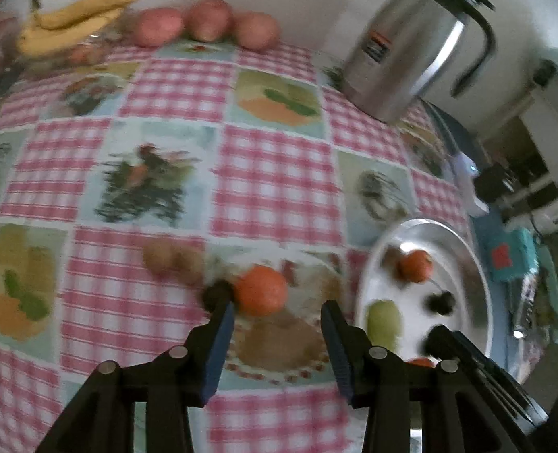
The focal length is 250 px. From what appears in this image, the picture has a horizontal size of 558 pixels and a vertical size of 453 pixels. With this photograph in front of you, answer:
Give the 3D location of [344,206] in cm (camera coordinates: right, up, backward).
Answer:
(6.5, 2.0, -24.2)

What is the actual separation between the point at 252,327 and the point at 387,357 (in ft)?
0.405

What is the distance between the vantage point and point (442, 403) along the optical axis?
0.152 feet

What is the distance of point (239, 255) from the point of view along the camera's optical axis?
0.193 meters

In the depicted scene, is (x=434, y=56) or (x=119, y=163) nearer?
(x=119, y=163)

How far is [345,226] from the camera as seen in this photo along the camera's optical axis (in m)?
0.233

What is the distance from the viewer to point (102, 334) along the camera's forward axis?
137 millimetres

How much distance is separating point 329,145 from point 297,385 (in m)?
0.243

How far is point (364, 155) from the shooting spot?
0.281 m

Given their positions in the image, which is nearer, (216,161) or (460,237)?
(216,161)

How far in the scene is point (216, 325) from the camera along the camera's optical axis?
89 millimetres

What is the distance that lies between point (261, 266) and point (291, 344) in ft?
0.225

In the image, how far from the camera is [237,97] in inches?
10.10

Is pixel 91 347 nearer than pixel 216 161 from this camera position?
Yes

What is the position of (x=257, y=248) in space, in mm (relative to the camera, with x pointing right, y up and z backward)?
(-18, -18, -199)

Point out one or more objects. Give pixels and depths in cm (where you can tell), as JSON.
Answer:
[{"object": "orange", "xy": [260, 290], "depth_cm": 16.0}, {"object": "dark fruit", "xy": [214, 295]}, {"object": "metal bowl", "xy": [472, 263], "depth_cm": 24.2}]

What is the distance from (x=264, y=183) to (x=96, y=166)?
0.164 metres

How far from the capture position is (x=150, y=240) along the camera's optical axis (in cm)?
17.5
